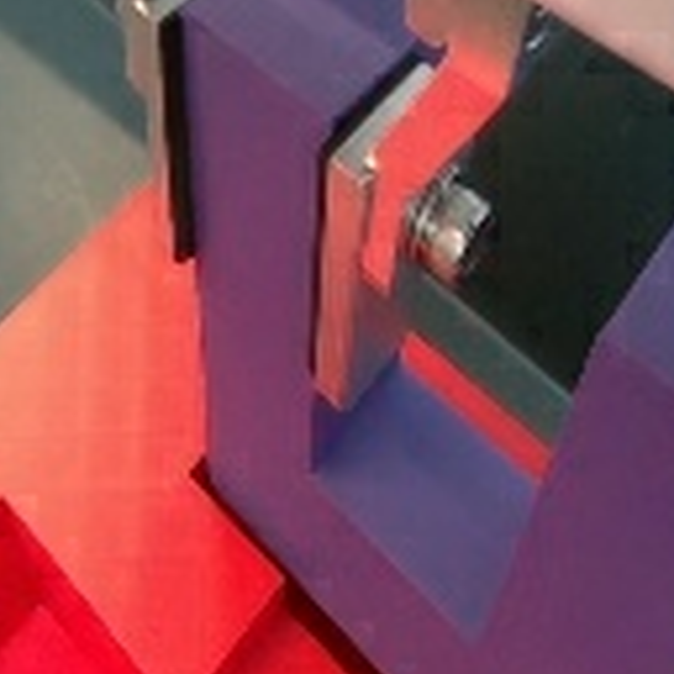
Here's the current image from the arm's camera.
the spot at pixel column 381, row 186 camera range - 4.6 inches
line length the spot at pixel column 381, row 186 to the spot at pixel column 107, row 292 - 4.9 inches
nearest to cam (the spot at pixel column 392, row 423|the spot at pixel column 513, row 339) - The spot at pixel column 392, row 423
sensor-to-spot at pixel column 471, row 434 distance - 7.0 inches
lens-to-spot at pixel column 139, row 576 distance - 7.2 inches
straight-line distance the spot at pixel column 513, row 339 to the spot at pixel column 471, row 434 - 4.6 inches
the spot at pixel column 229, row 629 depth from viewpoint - 7.0 inches
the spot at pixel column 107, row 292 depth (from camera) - 8.7 inches
